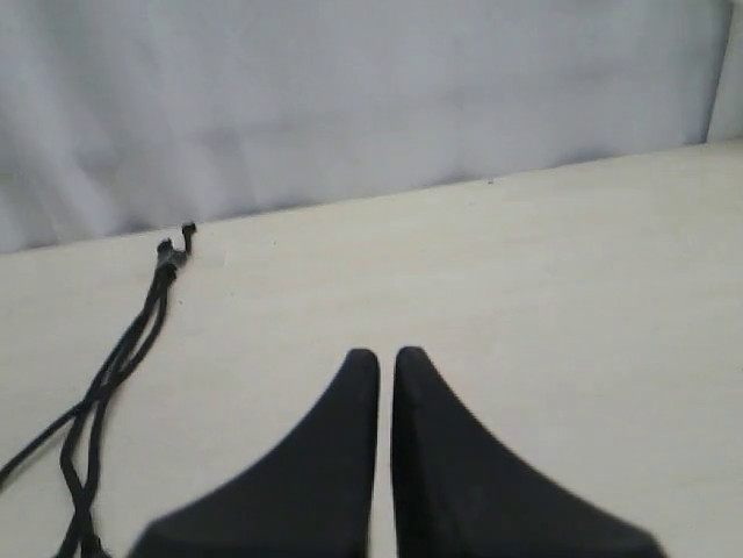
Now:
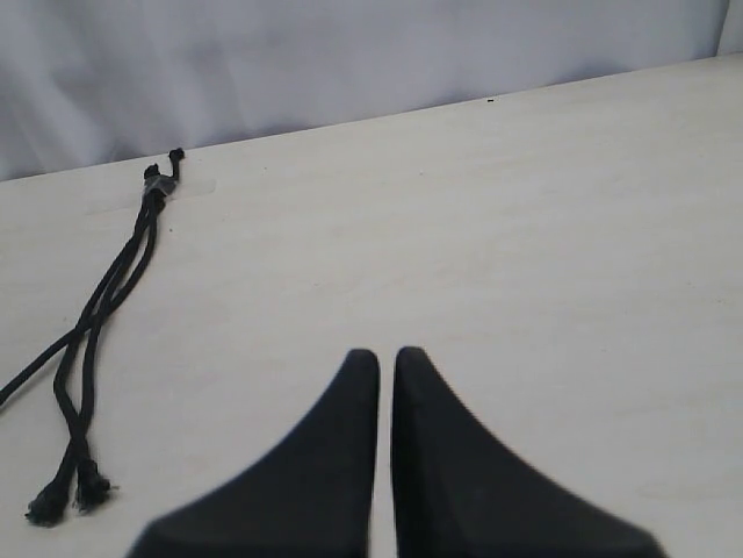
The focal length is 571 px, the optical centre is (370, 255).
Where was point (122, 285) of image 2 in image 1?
[131, 357]
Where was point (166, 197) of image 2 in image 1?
[177, 269]
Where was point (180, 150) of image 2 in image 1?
[193, 225]
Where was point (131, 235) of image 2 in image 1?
[142, 307]
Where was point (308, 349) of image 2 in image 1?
hidden
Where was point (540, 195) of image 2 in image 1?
[542, 272]
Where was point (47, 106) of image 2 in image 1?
[67, 182]
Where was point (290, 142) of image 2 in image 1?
[299, 218]
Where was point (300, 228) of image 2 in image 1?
[307, 301]
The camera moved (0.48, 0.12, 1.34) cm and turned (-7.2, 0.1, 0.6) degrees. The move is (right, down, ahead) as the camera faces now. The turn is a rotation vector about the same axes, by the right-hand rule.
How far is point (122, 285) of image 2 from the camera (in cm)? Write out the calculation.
In image 1: (131, 357)
Lens distortion: small
Without the rotation = (131, 357) rotated by (7.2, -0.1, -0.6) degrees = (134, 287)
Shift in x = 134 - 122 = 12 px
Pixels from centre = 134 - 370 = -236 px
Depth = (focal length * move right - pixels from centre * move ahead) / shift = (571 * 0.48 - (-236) * 1.34) / 12 = (274.08 - (-316.24)) / 12 = 590.32 / 12 = 49.2 cm
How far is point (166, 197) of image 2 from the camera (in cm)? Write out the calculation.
In image 1: (177, 269)
Lens distortion: small
Without the rotation = (177, 269) rotated by (7.2, -0.1, -0.6) degrees = (175, 199)
Shift in x = 175 - 166 = 9 px, too small to triangulate
Estimated depth: about 62.9 cm
